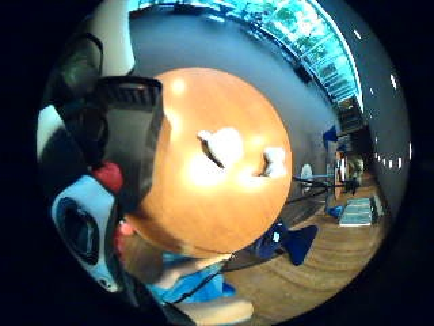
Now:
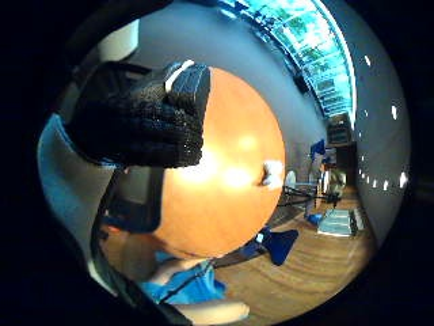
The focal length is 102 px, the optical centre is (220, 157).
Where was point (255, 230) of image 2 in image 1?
[265, 225]
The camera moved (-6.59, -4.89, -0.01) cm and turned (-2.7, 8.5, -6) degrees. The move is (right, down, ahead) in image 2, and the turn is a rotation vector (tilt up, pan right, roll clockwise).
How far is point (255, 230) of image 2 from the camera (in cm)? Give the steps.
Match in image 1: (265, 225)
Lens distortion: too large to triangulate
Estimated depth: about 40.5 cm
